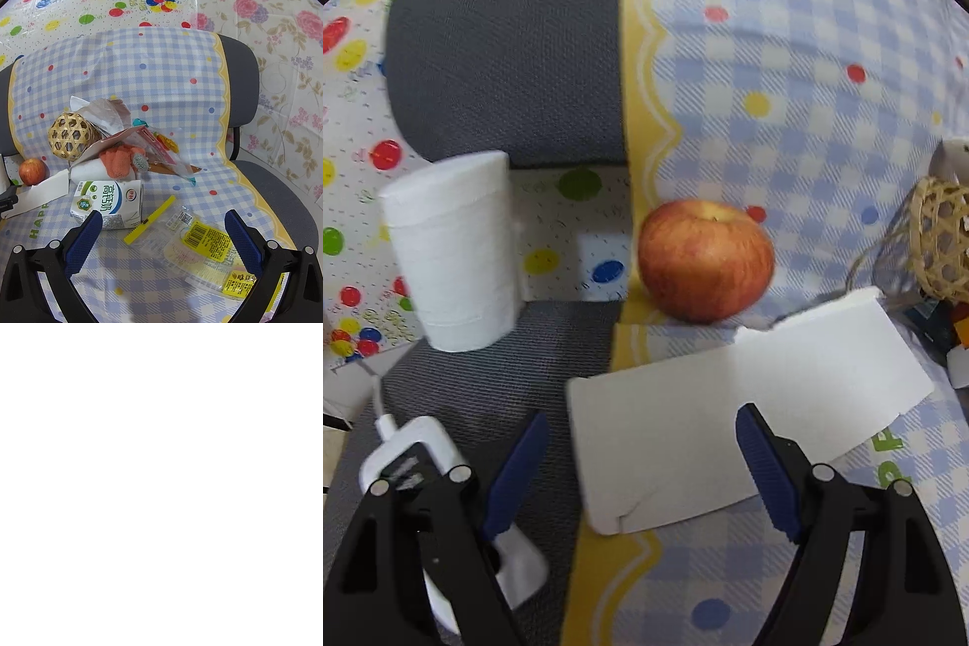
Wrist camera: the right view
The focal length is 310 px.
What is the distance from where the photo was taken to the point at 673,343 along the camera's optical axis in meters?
0.165

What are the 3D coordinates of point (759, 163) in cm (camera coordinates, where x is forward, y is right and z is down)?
(15.6, 6.8, -9.5)

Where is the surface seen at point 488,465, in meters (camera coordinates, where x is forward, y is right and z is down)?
(0.072, -0.045, 0.040)

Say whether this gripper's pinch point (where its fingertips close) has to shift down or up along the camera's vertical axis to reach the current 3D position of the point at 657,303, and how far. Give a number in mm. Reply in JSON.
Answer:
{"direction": "up", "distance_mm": 52}

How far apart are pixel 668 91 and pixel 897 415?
0.703 ft

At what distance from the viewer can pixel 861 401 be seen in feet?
0.435

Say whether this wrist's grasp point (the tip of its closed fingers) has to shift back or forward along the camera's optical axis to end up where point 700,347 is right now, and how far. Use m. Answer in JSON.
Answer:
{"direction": "forward", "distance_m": 0.035}

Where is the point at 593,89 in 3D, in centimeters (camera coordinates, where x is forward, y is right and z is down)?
(12.7, -2.7, -12.5)

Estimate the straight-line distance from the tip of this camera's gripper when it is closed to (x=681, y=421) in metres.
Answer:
0.022

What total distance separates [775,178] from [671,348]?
0.404 ft

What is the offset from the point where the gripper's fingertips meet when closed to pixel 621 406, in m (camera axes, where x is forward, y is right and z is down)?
(0.014, -0.009, 0.000)

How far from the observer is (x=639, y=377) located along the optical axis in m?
0.154

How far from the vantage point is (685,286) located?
155mm

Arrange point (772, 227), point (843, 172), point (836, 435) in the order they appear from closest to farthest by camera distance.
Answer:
point (836, 435), point (843, 172), point (772, 227)

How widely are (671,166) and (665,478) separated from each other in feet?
0.545

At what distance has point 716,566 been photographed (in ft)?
0.297

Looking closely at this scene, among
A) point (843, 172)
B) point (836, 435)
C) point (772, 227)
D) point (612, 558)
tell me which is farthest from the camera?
point (772, 227)

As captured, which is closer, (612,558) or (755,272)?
(612,558)

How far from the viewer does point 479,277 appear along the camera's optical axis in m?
0.143

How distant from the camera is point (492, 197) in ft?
0.424

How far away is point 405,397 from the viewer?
134 mm

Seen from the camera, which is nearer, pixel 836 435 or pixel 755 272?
pixel 836 435

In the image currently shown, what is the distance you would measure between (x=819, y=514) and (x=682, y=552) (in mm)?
67

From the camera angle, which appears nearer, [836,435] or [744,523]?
[744,523]

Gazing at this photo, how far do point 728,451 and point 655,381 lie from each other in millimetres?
51

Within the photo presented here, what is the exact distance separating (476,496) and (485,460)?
1.3cm

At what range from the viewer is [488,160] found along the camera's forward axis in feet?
0.400
